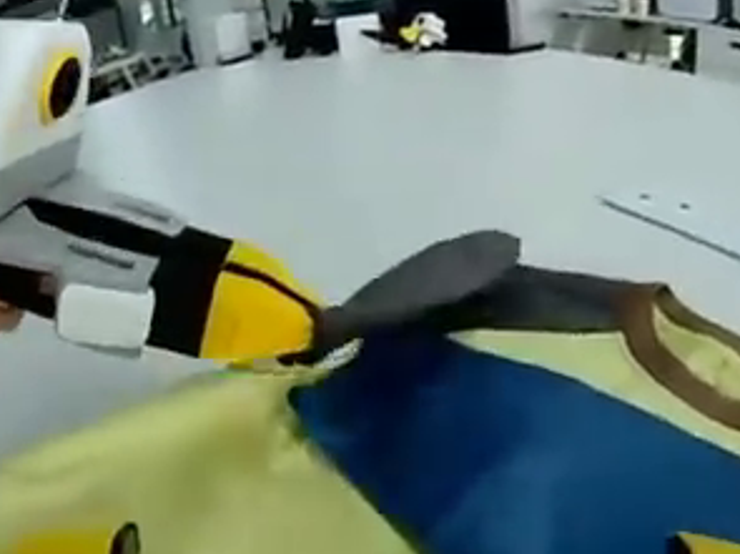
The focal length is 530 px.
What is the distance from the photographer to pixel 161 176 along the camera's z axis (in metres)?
0.59

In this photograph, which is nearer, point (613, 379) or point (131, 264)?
point (131, 264)

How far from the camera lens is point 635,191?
38.9 cm

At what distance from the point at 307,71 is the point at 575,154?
0.78 meters

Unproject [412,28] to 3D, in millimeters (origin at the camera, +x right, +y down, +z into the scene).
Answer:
(93, -568, 1117)

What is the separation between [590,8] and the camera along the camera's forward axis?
7.369 feet

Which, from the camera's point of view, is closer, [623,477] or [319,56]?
[623,477]

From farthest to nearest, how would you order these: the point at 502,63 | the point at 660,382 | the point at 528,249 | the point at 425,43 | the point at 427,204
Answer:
the point at 425,43, the point at 502,63, the point at 427,204, the point at 528,249, the point at 660,382

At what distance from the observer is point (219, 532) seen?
0.594 ft

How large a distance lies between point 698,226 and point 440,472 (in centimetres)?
27.7

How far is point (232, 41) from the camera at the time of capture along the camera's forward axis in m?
1.62

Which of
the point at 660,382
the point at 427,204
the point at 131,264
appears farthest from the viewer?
the point at 427,204

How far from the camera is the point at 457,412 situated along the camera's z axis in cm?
21.0

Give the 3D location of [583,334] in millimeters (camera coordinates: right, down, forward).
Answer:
(107, 29, 251)

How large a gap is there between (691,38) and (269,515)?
2.44 meters

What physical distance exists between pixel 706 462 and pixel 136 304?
0.22 metres

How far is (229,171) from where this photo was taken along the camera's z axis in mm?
558

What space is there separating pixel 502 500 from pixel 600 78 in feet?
2.48

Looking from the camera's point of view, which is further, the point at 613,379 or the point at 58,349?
the point at 58,349

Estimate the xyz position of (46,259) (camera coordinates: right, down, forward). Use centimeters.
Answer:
(-10.2, -0.6, 14.5)

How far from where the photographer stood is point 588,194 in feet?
1.29

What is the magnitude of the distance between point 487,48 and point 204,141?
647 millimetres

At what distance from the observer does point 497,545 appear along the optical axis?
0.534ft
